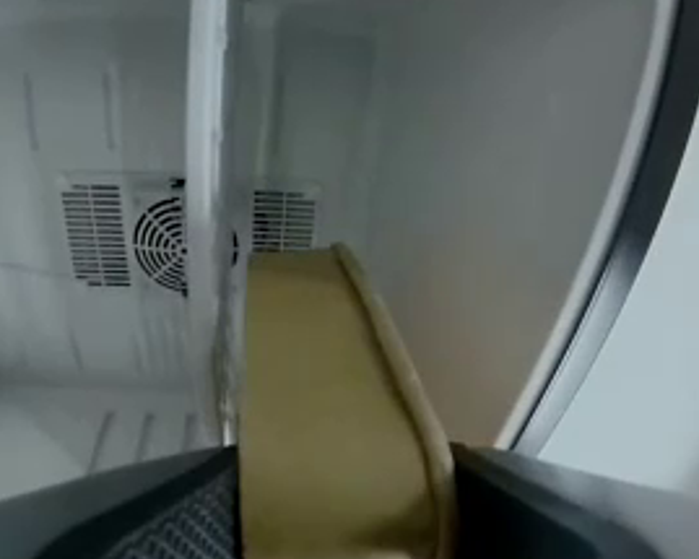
the surface at column 388, row 513 depth from viewpoint - 8 centimeters.
the surface at column 461, row 302 depth from viewpoint - 17 centimeters.
the surface at column 255, row 66 depth from viewpoint - 24 centimeters.
the surface at column 22, row 380 depth from viewpoint - 32 centimeters.
the surface at column 113, row 126 depth from viewpoint - 24 centimeters.
the surface at column 500, row 107 depth from viewpoint - 14 centimeters.
